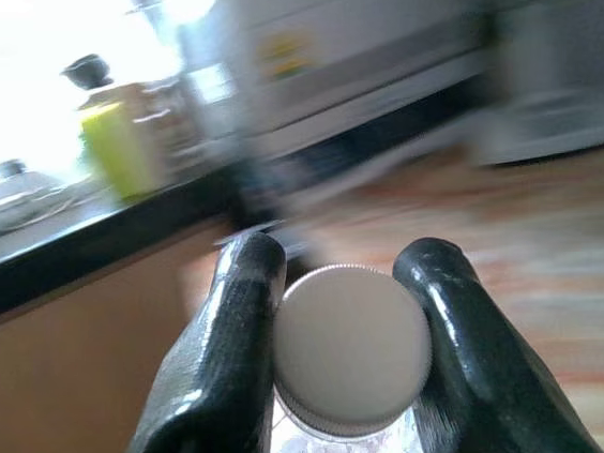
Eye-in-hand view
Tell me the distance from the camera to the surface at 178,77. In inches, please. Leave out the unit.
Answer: 38
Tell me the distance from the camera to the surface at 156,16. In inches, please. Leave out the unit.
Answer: 40
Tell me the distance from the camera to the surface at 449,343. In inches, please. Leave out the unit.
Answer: 3
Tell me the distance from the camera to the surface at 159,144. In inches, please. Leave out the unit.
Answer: 38
